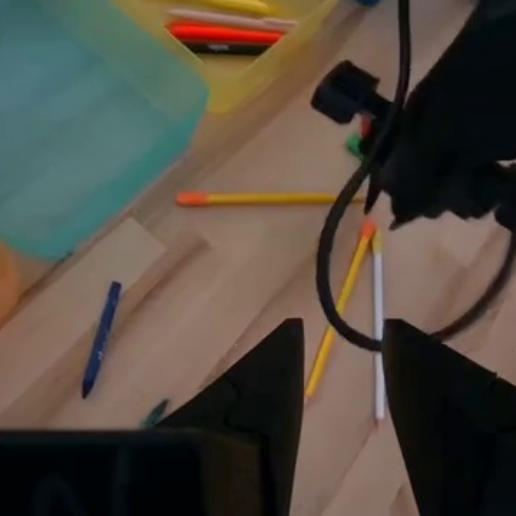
### How close are the fingertips to the yellow bin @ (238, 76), distance-wise? Use cm. Just the number.
37.5

### How close are the fingertips to the yellow stick @ (369, 227), distance-wise? Use cm. Just the number.
34.1

### How close are the fingertips to the dark pen @ (95, 360), distance-wise? Use cm. Just the number.
29.0

